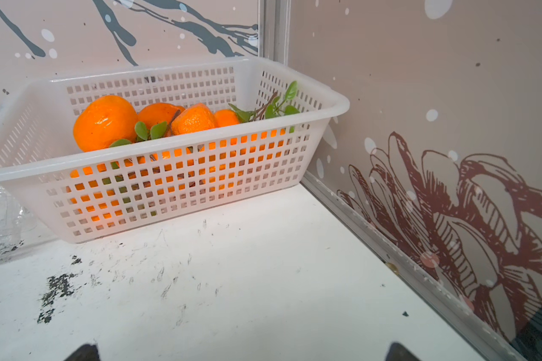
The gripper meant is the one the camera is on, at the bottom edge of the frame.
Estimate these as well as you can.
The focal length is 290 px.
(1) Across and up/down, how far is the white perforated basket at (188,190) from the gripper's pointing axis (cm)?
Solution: In the gripper's frame, pointing the fingers straight at the white perforated basket at (188,190) calls for a shift of 5.5 cm left and 3.9 cm down.
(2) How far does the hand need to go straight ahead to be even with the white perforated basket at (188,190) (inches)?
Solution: The white perforated basket at (188,190) is 7.9 in ahead.
